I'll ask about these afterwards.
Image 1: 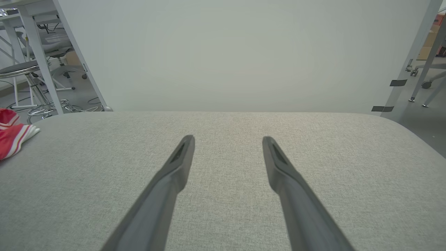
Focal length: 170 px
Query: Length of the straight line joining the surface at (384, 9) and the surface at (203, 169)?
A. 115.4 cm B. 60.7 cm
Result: B
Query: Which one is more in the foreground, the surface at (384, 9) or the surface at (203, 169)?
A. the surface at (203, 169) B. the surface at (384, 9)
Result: A
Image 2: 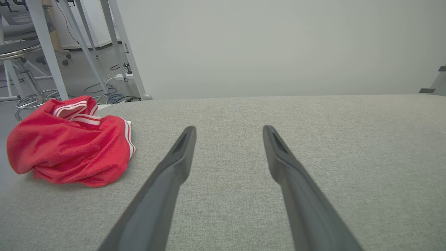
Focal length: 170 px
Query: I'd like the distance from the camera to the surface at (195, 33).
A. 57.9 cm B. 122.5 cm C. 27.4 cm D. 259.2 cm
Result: A
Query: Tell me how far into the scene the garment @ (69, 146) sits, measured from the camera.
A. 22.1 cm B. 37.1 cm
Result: A
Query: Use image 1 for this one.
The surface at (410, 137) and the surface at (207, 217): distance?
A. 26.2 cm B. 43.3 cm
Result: B
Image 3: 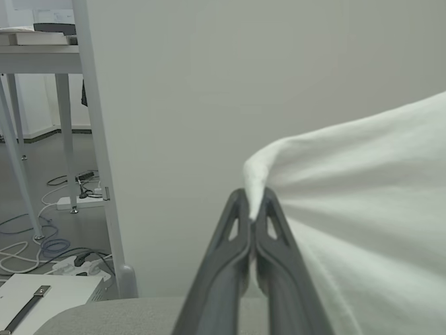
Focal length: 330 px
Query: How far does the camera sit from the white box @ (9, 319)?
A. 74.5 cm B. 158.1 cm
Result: A
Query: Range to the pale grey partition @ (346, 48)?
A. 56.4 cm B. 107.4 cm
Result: A
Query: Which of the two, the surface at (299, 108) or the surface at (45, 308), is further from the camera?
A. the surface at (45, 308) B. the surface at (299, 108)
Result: A
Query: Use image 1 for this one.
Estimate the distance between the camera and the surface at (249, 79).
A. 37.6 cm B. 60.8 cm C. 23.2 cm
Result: B
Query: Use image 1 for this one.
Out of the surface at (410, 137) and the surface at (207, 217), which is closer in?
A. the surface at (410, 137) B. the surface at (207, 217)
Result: B
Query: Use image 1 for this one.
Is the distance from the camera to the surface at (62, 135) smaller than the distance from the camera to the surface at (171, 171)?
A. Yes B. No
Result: B
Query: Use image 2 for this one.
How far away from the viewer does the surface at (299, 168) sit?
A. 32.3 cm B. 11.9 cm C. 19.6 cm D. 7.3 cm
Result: D
